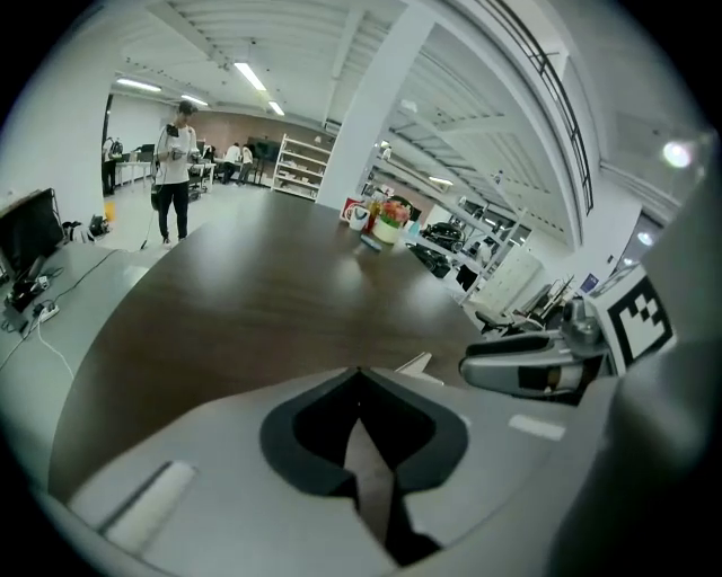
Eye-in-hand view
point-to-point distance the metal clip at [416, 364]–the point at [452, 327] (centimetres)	20.2
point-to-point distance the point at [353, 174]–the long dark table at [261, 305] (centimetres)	99.7
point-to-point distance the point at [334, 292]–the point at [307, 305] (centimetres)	7.1
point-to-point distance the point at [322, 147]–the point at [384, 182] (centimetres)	205.1
